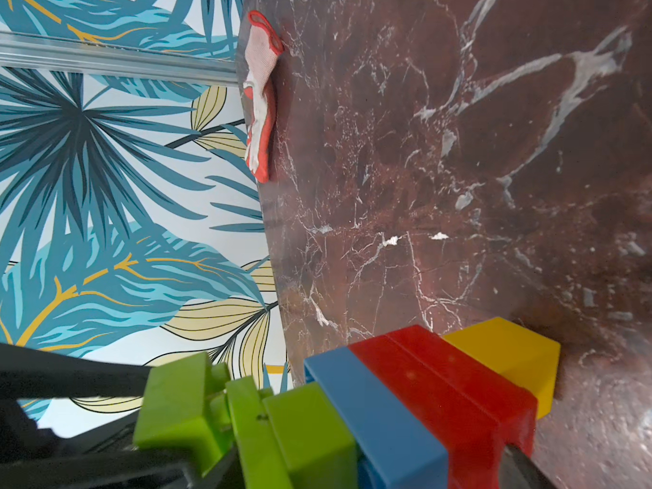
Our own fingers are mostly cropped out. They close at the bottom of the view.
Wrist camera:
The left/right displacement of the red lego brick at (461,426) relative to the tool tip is 1 inch to the right.
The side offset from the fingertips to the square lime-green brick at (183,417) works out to 2 inches to the left.
